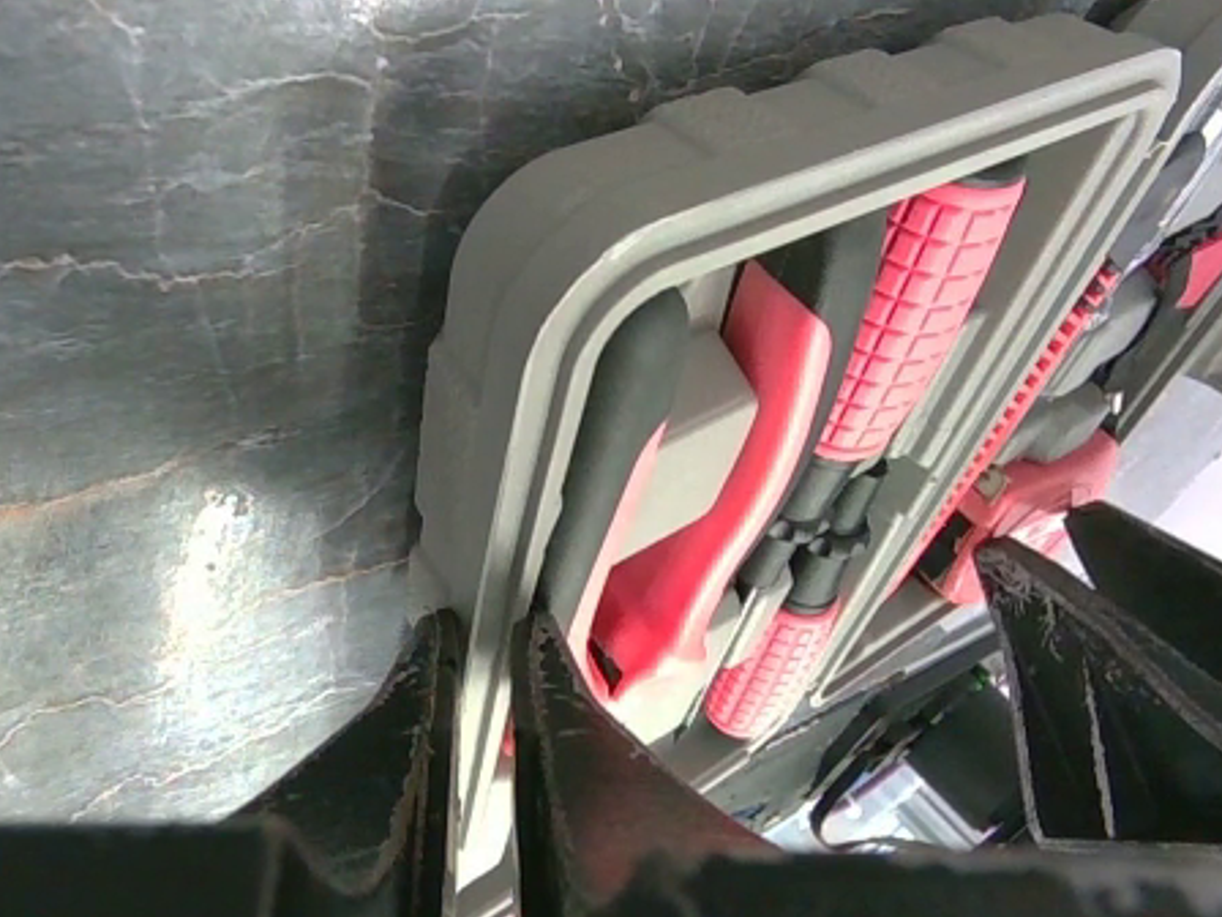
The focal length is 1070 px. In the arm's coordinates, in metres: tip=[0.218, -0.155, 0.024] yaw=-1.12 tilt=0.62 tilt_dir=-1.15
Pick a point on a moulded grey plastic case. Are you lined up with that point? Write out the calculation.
Moulded grey plastic case: at (620, 219)
Going straight down, the gripper lands at: (403, 540)
Offset right in the image ≈ 0.013 m
Offset up in the image ≈ 0.067 m
Image right, in the arm's axes = (cos(yaw), sin(yaw)) = (cos(-1.12), sin(-1.12)) = (0.436, -0.900)
Image up, in the arm's axes = (-sin(yaw), cos(yaw)) = (0.900, 0.436)
Move = offset right * image right + offset up * image up = 0.013 * (0.436, -0.900) + 0.067 * (0.900, 0.436) = (0.066, 0.018) m
New position = tip + move = (0.218, -0.155) + (0.066, 0.018) = (0.284, -0.137) m
Distance to move = sqrt(0.066^2 + 0.018^2) = 0.068 m
Lined up (within 0.02 m)? 0.068 >= 0.02, so no
